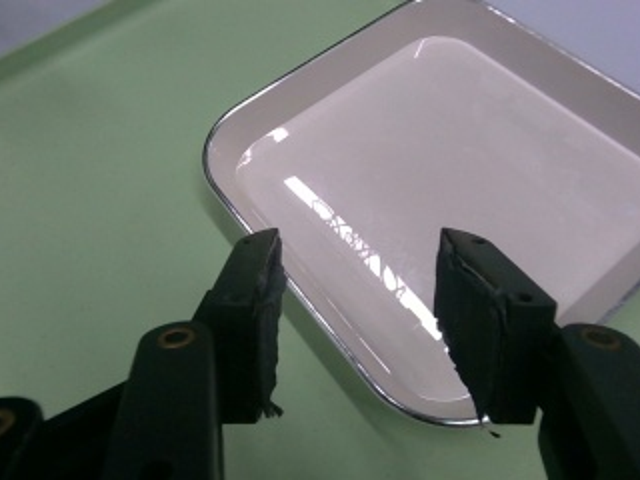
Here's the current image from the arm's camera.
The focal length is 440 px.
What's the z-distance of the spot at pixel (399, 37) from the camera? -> It's 21.0 cm away.
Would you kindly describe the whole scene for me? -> A shallow, pale tray with rounded corners and a dark, shiny rim rests on a green surface, with bright reflections along its inside. Two dark gripper jaws with worn inner edges reach in from the bottom of the view. A pale bluish-grey area shows at the top corners.
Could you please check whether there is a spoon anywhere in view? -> No, there is no spoon in view.
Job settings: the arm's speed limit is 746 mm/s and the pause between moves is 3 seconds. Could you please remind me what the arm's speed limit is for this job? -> The arm's speed limit is 746 mm/s.
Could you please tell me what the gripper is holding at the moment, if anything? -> Nothing; the jaws are open.
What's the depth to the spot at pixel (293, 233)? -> Around 17.6 cm.
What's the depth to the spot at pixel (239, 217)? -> Approximately 17.0 cm.
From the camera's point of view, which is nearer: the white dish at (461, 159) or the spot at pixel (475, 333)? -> Closer: the spot at pixel (475, 333)
